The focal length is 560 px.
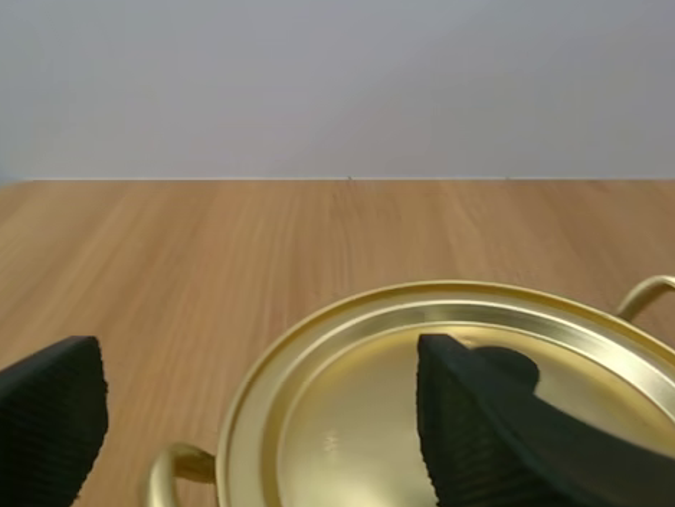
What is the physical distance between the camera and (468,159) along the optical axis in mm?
483

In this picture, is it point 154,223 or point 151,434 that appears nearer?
point 151,434

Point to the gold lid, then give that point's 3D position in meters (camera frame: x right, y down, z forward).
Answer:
(353, 438), at (0.005, 0.063, 0.195)

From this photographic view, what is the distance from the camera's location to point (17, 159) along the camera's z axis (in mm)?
497

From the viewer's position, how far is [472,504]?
0.290ft

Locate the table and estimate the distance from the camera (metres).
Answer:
[282, 236], 0.420 metres

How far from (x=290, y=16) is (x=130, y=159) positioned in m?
0.194

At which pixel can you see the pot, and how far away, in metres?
[173, 496], 0.151 metres

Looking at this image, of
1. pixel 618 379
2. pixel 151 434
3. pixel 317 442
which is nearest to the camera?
pixel 317 442

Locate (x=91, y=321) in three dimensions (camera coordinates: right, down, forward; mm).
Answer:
(-152, 42, 342)

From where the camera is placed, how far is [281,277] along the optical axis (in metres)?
0.377

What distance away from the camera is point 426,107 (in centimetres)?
45.7

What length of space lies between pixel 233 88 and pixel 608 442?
0.429 meters

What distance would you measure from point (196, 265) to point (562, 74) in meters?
0.318

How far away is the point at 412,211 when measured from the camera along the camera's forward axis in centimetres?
44.8

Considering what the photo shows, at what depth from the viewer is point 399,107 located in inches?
18.04

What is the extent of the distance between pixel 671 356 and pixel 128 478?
0.752 ft

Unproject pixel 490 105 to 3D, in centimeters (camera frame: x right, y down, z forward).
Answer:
(12.5, -12.1, 45.5)

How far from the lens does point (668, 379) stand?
0.208 meters

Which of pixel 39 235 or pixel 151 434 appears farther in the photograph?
pixel 39 235
